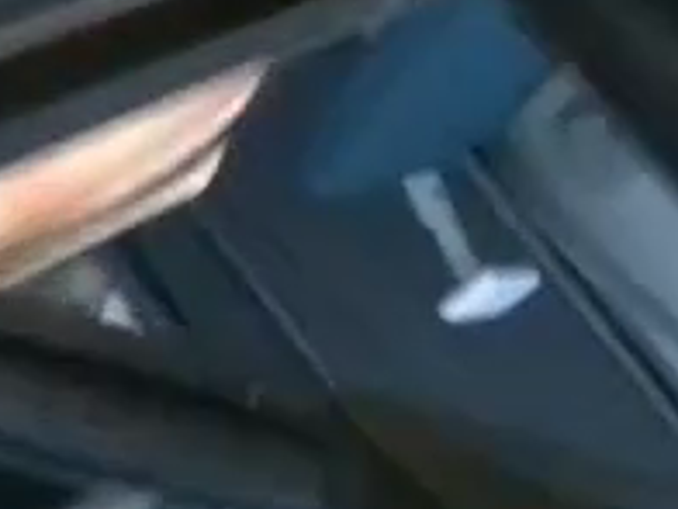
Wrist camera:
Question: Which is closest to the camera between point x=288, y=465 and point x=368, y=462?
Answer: Pretty sure it's point x=368, y=462.

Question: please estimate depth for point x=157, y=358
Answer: It's 0.176 m away.

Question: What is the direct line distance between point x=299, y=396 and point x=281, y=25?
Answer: Just about 0.107 m.

